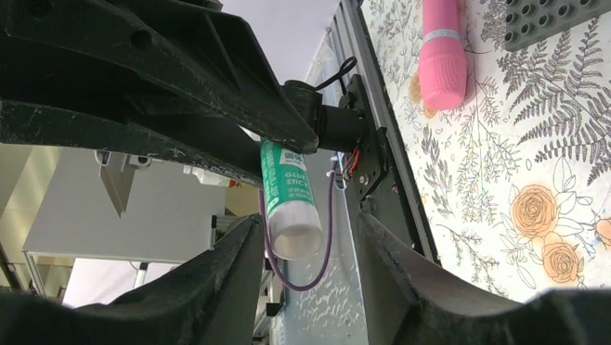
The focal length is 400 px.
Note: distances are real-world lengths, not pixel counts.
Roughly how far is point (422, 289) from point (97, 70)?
162 millimetres

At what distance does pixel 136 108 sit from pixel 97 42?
3.9 centimetres

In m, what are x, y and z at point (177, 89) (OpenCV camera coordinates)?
(-0.051, -0.033, 0.161)

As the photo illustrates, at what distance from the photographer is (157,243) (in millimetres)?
2372

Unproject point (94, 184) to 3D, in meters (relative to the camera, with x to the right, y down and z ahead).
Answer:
(-1.271, 0.069, 2.426)

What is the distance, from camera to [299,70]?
2.856 ft

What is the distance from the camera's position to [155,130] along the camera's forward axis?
174 mm

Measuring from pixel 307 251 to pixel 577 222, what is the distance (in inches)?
8.23

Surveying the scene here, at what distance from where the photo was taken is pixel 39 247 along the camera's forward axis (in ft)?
7.19

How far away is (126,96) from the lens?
183mm

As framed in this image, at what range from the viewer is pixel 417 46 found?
0.47 metres

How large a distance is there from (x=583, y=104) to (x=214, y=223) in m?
2.41

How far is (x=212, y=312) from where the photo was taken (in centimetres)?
7.2

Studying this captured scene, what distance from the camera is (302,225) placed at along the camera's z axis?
14.2 cm

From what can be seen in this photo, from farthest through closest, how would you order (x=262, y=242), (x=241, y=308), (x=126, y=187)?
1. (x=126, y=187)
2. (x=262, y=242)
3. (x=241, y=308)

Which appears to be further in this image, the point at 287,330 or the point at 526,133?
the point at 287,330

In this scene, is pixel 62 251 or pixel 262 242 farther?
pixel 62 251

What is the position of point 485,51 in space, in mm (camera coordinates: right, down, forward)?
(164, -111, 362)

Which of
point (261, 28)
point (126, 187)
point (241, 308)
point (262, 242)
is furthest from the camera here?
point (126, 187)

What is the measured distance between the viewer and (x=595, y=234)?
9.70 inches

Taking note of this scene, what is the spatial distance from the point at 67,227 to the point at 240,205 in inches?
39.37

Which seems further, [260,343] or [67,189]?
[67,189]

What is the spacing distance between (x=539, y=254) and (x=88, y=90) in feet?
0.98
